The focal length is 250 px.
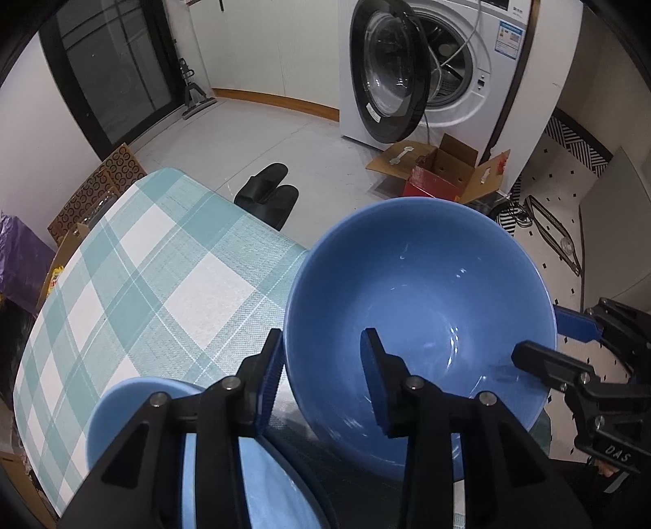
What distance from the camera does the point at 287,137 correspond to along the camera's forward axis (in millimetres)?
1069

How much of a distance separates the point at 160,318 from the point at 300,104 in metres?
1.319

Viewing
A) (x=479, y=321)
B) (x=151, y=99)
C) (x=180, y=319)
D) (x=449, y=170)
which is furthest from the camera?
(x=151, y=99)

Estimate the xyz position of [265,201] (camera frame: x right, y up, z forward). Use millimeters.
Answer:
(-204, 243, 840)

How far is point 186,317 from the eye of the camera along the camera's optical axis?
215 millimetres

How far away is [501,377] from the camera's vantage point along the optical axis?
13.1 centimetres

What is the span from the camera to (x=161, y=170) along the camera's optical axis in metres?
0.330

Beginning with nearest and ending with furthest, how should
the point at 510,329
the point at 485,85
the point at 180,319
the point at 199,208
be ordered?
the point at 510,329, the point at 180,319, the point at 199,208, the point at 485,85

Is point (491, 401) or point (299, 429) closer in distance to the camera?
point (491, 401)

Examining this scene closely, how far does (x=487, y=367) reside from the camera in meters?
0.145

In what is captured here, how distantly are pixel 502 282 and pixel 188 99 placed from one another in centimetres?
193.4

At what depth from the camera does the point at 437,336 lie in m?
0.177

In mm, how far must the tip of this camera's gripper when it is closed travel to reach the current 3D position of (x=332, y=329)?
31

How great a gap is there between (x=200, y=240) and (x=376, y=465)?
0.869ft

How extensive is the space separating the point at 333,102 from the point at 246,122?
1.695 feet

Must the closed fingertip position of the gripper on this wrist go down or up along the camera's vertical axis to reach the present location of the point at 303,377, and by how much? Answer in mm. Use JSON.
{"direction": "down", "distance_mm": 21}

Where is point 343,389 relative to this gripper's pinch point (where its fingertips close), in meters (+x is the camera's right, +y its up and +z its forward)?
(0.013, -0.041, 0.016)

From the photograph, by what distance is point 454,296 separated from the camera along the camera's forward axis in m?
0.178

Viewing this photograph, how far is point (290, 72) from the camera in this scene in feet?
3.156

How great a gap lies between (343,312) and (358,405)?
6.4 cm

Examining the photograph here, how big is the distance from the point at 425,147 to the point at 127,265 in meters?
0.919

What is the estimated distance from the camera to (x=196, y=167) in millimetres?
1026

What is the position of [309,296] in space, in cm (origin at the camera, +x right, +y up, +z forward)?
(-0.8, -1.5, 14.1)

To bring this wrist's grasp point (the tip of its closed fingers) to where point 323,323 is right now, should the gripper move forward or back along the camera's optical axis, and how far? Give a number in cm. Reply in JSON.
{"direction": "forward", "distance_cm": 2.2}

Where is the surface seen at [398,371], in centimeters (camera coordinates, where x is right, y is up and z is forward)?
(2.9, -3.9, 8.7)

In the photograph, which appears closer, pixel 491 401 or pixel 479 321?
pixel 491 401

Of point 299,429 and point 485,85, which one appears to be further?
point 485,85
